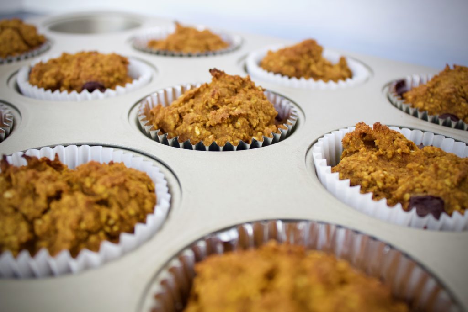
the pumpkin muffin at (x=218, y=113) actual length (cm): 5.3
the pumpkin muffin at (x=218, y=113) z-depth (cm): 20.6
